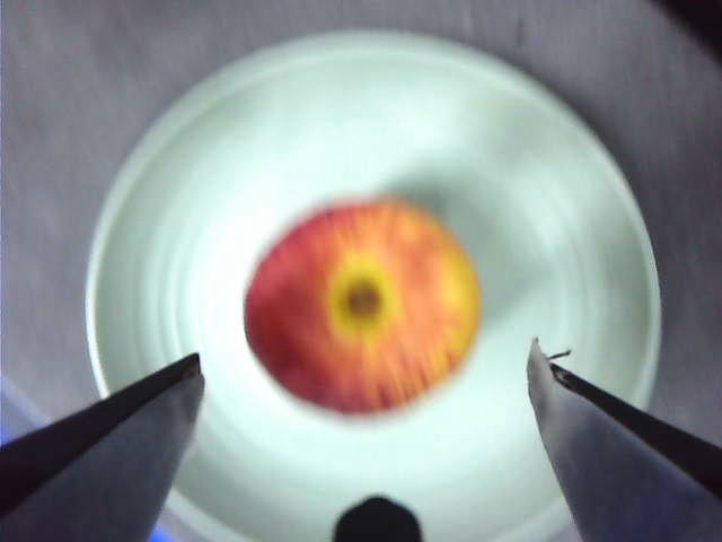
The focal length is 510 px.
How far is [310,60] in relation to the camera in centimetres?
18.1

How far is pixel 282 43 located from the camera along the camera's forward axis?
0.655ft

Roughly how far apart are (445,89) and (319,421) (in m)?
0.136

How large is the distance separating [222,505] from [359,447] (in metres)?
0.057

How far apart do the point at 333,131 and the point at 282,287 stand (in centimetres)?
8.8

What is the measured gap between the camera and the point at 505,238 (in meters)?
0.196

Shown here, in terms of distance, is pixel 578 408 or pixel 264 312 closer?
pixel 578 408

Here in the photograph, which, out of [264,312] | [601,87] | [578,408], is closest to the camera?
[578,408]

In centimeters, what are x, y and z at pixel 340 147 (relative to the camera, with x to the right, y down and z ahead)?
(-1.2, -4.8, 20.1)

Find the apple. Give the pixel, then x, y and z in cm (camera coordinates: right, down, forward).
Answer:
(361, 304), at (-0.2, 0.9, 13.6)

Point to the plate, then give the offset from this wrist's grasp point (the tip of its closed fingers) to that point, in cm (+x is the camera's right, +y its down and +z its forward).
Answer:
(202, 168), offset (-6.4, -6.5, 6.2)

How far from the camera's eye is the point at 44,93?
21.1cm

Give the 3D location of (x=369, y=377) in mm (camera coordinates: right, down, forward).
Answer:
(0, 30, 139)

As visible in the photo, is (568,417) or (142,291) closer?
(568,417)

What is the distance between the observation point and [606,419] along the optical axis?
0.099 metres

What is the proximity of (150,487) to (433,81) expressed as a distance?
0.489ft

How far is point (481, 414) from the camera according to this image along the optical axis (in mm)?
198

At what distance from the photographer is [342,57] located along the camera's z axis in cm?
18.0

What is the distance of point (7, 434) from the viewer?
0.227m
